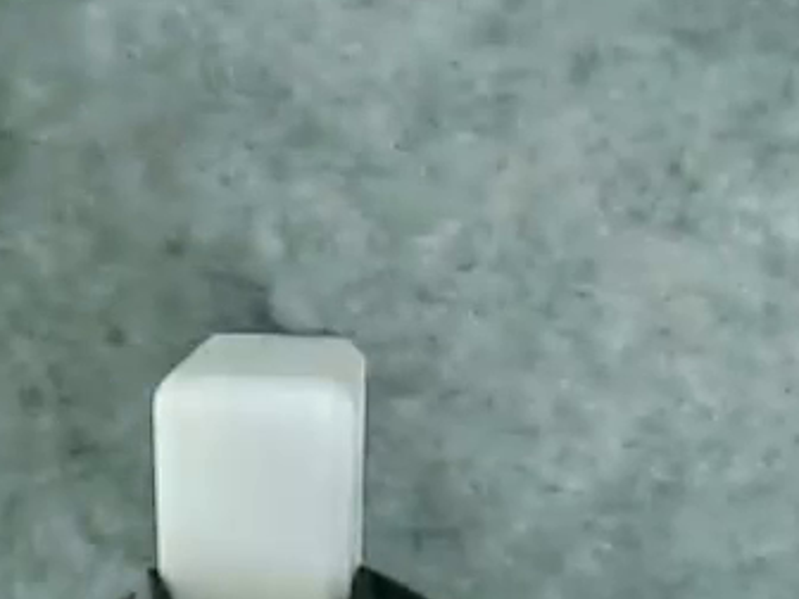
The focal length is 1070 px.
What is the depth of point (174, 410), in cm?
11.5
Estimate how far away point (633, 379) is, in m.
0.130
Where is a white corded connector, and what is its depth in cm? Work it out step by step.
Location: (258, 478)
Endpoints: (160, 574), (353, 574)
Apparent span = 353 − 160 = 193 px
Actual span ≈ 2.2 cm
Distance = focal length × actual span ÷ apparent span = 1070 × 2.2 ÷ 193 = 12.2 cm
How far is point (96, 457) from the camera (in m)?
0.145
